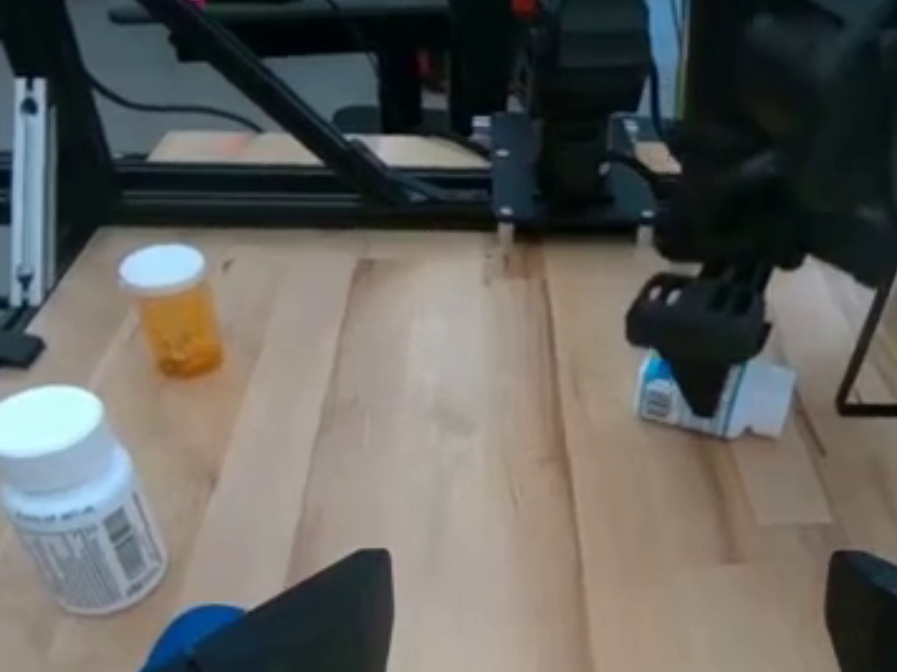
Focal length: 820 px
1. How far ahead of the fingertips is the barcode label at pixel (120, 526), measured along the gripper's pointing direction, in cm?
20.5
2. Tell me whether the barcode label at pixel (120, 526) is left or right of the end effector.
left
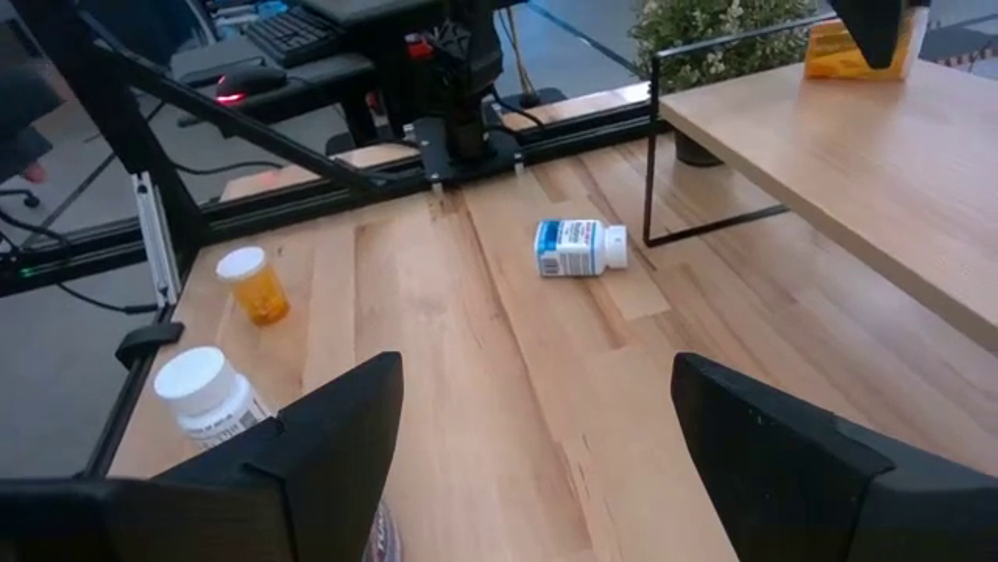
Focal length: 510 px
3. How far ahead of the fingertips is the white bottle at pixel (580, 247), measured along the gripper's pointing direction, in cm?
34.3
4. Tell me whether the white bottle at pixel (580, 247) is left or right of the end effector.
right
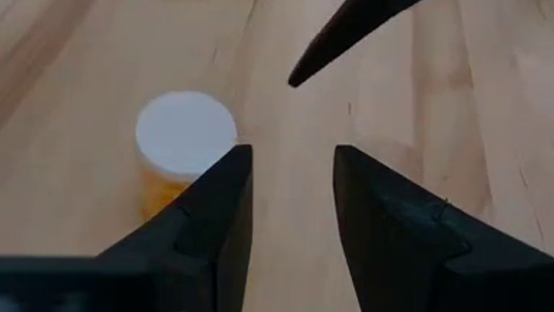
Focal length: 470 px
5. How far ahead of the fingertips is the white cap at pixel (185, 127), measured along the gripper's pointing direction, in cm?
9.1
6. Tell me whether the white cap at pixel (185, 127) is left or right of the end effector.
left
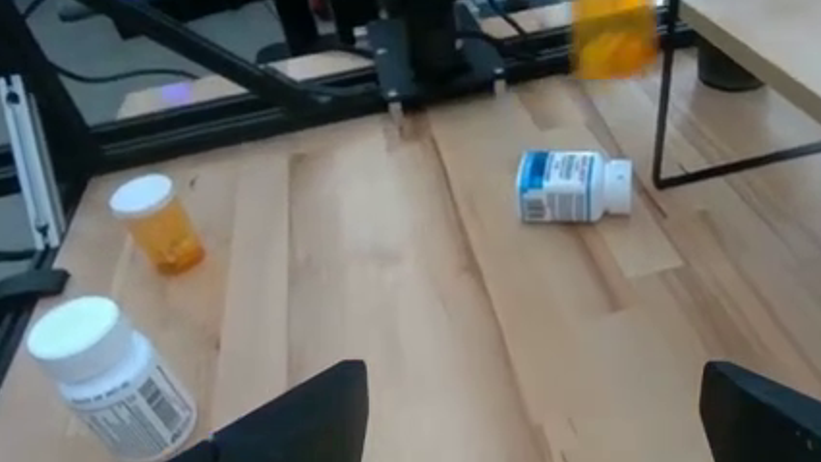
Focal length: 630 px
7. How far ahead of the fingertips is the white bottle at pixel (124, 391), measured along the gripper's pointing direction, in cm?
18.4
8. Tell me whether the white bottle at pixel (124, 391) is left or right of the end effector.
left
